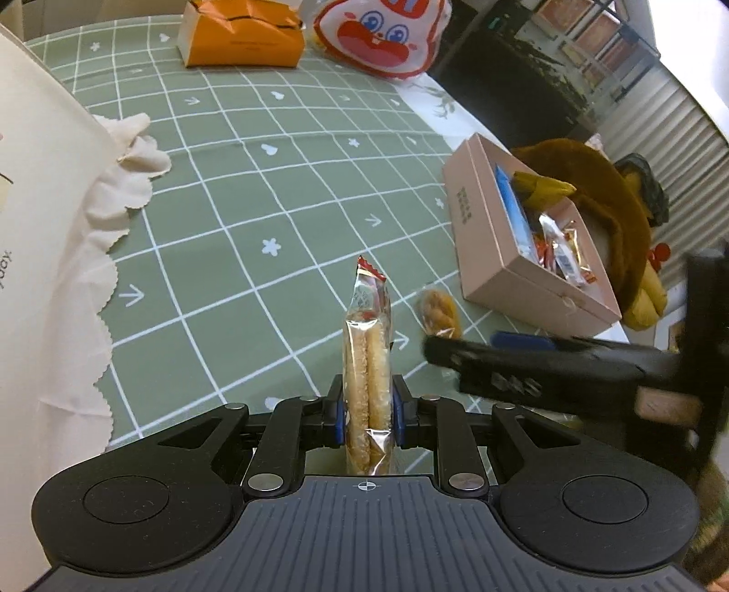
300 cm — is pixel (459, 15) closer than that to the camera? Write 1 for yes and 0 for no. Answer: 1
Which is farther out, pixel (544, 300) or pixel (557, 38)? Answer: For pixel (544, 300) versus pixel (557, 38), the deeper object is pixel (557, 38).
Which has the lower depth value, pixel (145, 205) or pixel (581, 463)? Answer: Weighing pixel (145, 205) against pixel (581, 463) for camera distance, the nearer is pixel (581, 463).
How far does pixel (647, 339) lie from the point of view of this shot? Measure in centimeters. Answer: Judging by eye, pixel (647, 339) is 269.5 cm from the camera.
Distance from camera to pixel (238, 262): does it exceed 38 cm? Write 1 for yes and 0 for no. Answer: 0
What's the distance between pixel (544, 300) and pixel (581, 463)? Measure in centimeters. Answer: A string stretched from pixel (544, 300) to pixel (581, 463) would measure 25.6 cm.
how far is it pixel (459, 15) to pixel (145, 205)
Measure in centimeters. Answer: The 3D distance between pixel (459, 15) and pixel (145, 205) comes to 241.4 cm.
